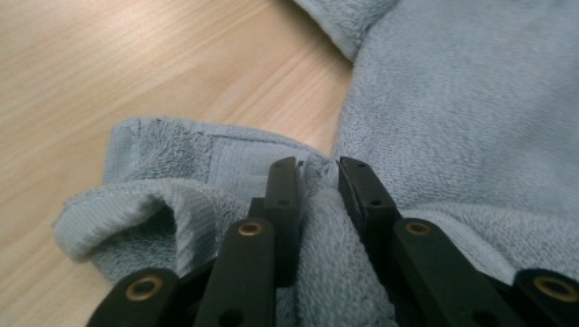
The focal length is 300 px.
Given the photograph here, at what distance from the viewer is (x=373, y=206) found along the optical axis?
3.00 inches

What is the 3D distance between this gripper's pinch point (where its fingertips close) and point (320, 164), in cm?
1.0

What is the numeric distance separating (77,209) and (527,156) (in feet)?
0.583

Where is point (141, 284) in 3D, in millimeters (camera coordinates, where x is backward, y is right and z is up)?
(-58, -29, -24)

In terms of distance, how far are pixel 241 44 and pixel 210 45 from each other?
16mm

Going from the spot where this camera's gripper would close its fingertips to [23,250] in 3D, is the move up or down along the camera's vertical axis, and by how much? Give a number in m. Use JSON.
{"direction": "down", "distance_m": 0.026}

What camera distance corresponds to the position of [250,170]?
11.6 cm

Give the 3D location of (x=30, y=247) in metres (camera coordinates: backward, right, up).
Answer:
(-0.115, -0.101, -0.033)

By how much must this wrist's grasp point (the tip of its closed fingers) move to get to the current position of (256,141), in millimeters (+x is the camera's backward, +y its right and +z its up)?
(-6, -23, 17)

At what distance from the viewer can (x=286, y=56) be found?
163 millimetres

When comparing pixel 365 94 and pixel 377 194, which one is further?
pixel 365 94

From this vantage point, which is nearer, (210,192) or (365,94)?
(210,192)

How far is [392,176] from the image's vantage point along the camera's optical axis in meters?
0.115

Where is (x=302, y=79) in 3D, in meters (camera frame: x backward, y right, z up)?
(-0.157, 0.007, 0.045)

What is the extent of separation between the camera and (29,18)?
0.535 feet

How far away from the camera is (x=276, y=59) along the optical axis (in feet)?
0.530

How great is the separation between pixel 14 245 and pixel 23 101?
7.0 centimetres

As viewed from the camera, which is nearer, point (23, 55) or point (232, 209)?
point (232, 209)

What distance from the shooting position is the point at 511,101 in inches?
5.73

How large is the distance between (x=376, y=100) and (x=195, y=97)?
8.8cm

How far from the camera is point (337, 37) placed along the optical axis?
0.536 ft

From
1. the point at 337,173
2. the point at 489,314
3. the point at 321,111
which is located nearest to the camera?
the point at 489,314

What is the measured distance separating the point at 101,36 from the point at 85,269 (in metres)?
0.127

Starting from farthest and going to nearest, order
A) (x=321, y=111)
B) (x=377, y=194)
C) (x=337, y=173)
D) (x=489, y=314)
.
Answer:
1. (x=321, y=111)
2. (x=337, y=173)
3. (x=377, y=194)
4. (x=489, y=314)

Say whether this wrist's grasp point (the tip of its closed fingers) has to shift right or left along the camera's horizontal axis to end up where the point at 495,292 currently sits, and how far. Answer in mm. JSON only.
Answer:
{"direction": "right", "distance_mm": 26}

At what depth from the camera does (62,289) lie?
0.109 m

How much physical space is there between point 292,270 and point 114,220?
0.178 feet
